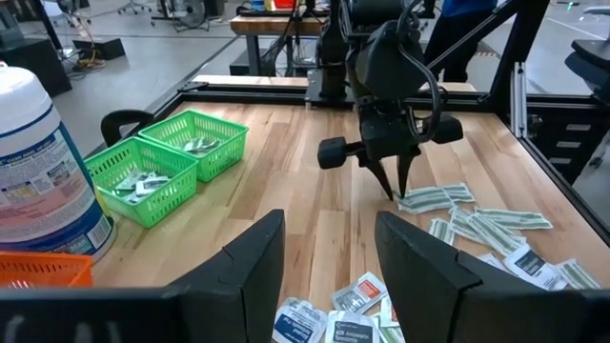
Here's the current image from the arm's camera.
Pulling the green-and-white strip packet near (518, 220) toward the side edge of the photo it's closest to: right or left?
Right

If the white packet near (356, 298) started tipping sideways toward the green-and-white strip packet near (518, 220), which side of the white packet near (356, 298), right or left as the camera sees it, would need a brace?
Right

